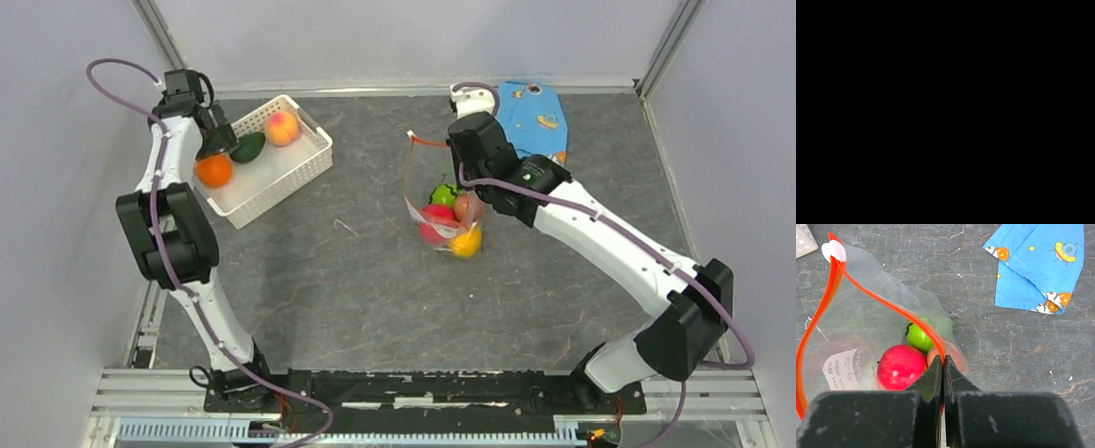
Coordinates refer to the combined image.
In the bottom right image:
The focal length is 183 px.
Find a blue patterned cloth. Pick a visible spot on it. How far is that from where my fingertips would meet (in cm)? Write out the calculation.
Where the fingertips would meet: at (943, 357), depth ≈ 14.9 cm
Blue patterned cloth: at (1039, 266), depth ≈ 40.5 cm
Ahead = object depth - fingertip depth = 40.5 - 14.9 = 25.6 cm
Right of the fingertips ≈ 21.2 cm
Down from the fingertips ≈ -17.4 cm
Distance = sqrt(ahead^2 + right^2 + down^2) = sqrt(25.6^2 + 21.2^2 + (-17.4)^2) = 37.5 cm
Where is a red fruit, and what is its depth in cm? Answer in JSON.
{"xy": [901, 366], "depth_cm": 26.1}
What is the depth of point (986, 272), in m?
0.403
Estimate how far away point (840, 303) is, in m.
0.370
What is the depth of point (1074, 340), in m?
0.403
